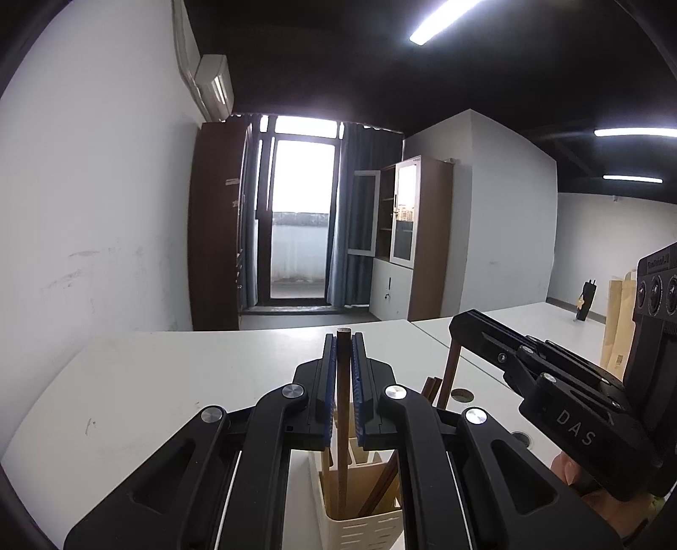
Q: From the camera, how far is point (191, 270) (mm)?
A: ~1891mm
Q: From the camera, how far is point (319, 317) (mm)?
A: ~2949mm
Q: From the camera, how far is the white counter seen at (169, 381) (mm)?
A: ~457mm
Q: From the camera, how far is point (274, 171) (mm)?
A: ~2929mm
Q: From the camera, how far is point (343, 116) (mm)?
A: ~2747mm
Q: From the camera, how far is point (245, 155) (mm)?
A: ~1936mm
